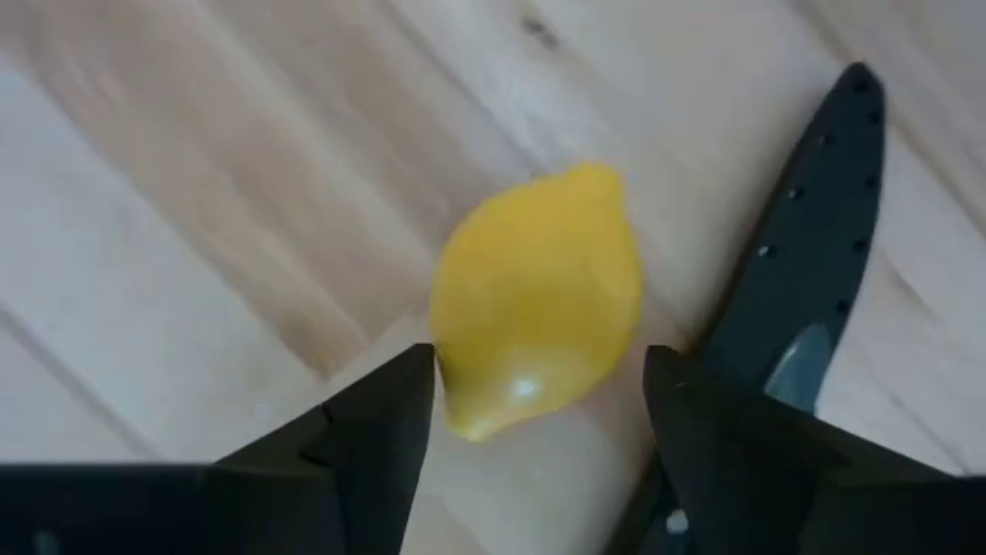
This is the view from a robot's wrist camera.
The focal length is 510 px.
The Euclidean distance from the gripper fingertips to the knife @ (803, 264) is 7 centimetres.
